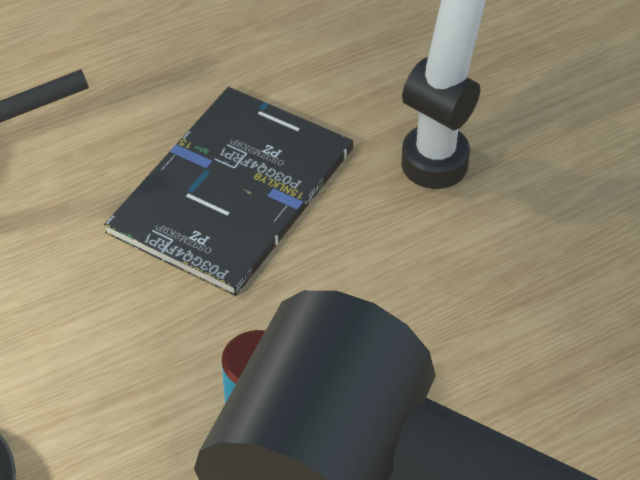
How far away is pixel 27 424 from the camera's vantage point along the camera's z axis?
1452 millimetres

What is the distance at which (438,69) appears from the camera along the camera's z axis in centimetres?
154.2

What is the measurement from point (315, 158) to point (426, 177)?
0.13m

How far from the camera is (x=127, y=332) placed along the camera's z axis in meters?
1.52

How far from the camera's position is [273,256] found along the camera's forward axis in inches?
62.53

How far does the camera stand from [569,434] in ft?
4.75

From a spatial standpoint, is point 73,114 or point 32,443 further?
point 73,114

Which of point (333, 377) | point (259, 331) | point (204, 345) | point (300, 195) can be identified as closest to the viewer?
point (333, 377)

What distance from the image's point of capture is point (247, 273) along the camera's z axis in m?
1.56

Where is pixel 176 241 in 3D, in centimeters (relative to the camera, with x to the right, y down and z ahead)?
(-15.4, 0.2, 158.3)

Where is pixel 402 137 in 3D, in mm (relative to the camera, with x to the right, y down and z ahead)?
(95, -118, 1701)

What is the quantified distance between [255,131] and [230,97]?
6.3 cm

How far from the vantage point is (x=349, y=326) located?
754 mm

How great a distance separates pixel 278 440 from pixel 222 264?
33.81 inches

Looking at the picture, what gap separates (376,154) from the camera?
5.526ft

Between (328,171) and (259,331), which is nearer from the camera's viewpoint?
(259,331)

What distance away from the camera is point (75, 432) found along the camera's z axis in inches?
56.93

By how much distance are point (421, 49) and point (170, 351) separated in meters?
0.53

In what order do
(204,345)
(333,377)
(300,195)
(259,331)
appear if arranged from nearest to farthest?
(333,377)
(259,331)
(204,345)
(300,195)

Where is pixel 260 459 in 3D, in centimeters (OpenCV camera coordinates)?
(-2.9, 10.7, 71.8)

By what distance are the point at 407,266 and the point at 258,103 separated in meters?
0.28

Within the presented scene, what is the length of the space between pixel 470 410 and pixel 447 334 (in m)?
0.10

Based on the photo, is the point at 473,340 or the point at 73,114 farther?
the point at 73,114
